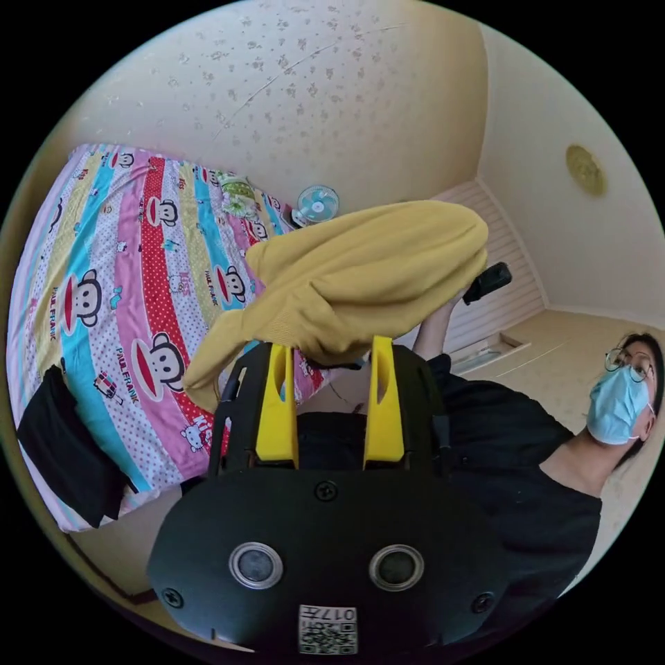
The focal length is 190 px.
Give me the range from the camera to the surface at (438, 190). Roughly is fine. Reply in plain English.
The estimated depth of the surface at (438, 190) from the camera is 205 cm.
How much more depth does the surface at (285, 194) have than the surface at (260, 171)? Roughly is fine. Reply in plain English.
Taking the surface at (260, 171) as the reference, the surface at (285, 194) is farther away by 33 cm.
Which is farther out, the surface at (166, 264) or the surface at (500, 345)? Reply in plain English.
From the camera's viewpoint, the farther of the surface at (166, 264) and the surface at (500, 345) is the surface at (500, 345).
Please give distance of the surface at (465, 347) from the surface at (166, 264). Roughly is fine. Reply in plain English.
In the real scene, the surface at (465, 347) and the surface at (166, 264) are separated by 318 cm, point to point.
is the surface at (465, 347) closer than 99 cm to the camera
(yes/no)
no
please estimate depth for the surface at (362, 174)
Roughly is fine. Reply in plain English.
The surface at (362, 174) is at a depth of 150 cm.
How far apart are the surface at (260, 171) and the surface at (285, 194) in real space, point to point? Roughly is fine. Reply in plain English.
The vector from the surface at (260, 171) to the surface at (285, 194) has a length of 35 cm.
